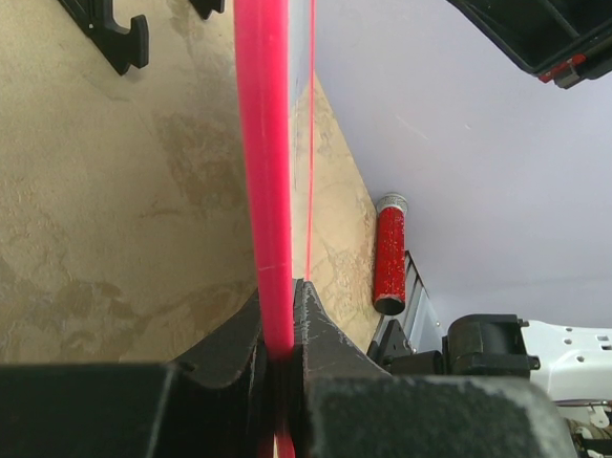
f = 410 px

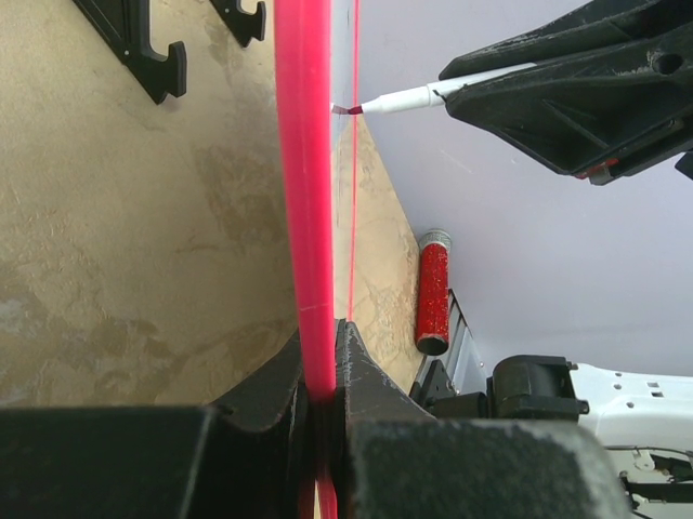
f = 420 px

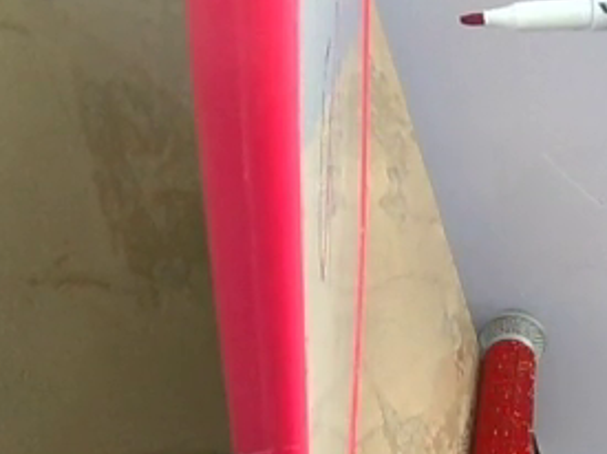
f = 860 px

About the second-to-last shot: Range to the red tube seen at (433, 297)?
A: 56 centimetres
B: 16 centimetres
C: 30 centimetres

A: 56 centimetres

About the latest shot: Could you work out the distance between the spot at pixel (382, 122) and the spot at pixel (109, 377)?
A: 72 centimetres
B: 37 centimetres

B: 37 centimetres

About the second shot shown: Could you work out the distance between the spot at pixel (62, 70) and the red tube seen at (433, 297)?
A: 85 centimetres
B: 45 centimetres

B: 45 centimetres

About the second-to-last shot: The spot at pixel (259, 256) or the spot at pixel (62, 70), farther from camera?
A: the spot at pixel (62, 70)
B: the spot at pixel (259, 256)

B: the spot at pixel (259, 256)

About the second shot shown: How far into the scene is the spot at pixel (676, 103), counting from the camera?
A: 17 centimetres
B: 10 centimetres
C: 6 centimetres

A: 17 centimetres

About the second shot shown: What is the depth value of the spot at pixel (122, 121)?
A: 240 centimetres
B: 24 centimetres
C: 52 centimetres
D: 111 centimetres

B: 24 centimetres

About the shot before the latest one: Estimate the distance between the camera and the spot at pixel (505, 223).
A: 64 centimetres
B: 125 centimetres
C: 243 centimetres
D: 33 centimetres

A: 64 centimetres

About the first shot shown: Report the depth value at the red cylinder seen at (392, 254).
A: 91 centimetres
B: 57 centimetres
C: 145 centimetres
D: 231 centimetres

B: 57 centimetres

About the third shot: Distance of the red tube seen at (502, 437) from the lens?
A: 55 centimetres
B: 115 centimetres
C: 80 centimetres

A: 55 centimetres

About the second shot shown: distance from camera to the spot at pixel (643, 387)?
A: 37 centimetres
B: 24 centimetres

A: 37 centimetres

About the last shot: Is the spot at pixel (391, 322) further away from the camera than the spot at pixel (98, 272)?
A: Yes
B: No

A: Yes

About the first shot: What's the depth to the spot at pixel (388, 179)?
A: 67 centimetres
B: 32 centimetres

A: 67 centimetres

